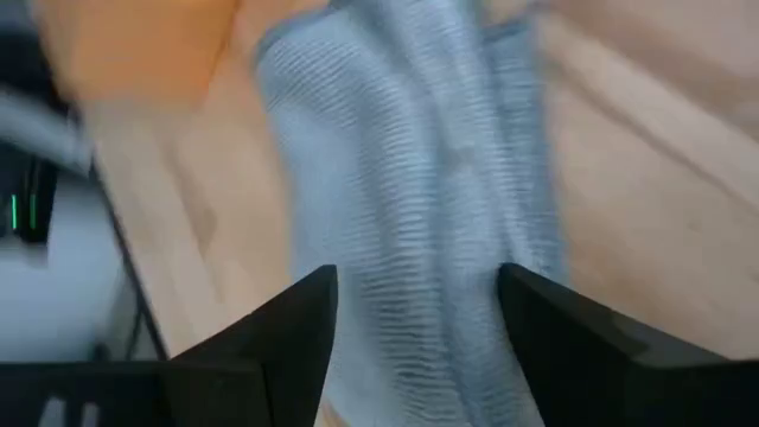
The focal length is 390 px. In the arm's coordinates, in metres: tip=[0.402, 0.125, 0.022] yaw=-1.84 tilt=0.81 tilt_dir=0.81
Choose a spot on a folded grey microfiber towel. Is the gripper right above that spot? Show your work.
Folded grey microfiber towel: at (415, 214)
Going straight down, the gripper lands at: (453, 273)
Error right in the picture ≈ -0.012 m
Error up in the picture ≈ 0.018 m
Picture right, in the arm's axes = (cos(yaw), sin(yaw)) = (cos(-1.84), sin(-1.84)) = (-0.266, -0.964)
Picture up, in the arm's axes = (-sin(yaw), cos(yaw)) = (0.964, -0.266)
Move = error right × picture right + error up × picture up = -0.012 × (-0.266, -0.964) + 0.018 × (0.964, -0.266) = (0.021, 0.007) m
New position = tip + move = (0.402, 0.125) + (0.021, 0.007) = (0.423, 0.132) m
Distance to move = √(0.021² + 0.007²) = 0.022 m
Lined up (within 0.02 m)? 0.022 ≥ 0.02, so no
